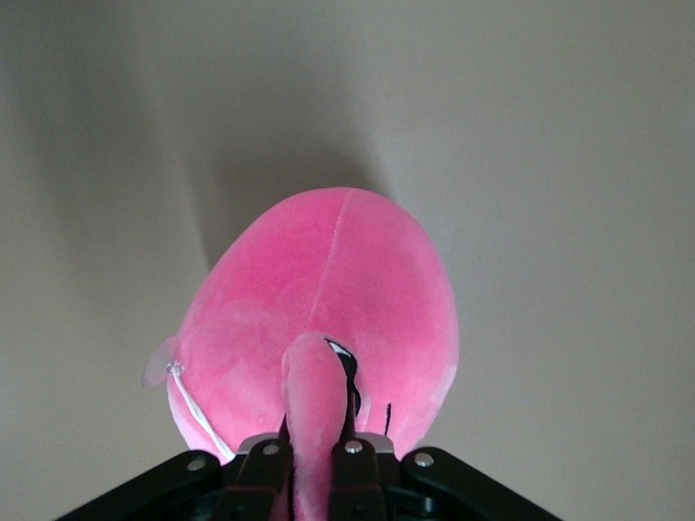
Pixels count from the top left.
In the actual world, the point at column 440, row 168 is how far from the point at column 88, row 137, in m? ~0.300m.
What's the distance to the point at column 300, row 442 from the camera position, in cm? ~12.5cm.
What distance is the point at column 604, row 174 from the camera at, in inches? ~14.1in.
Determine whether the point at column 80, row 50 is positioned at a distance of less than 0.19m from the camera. No.
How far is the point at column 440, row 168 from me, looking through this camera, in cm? ~35.7cm.
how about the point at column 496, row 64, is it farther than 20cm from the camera Yes.
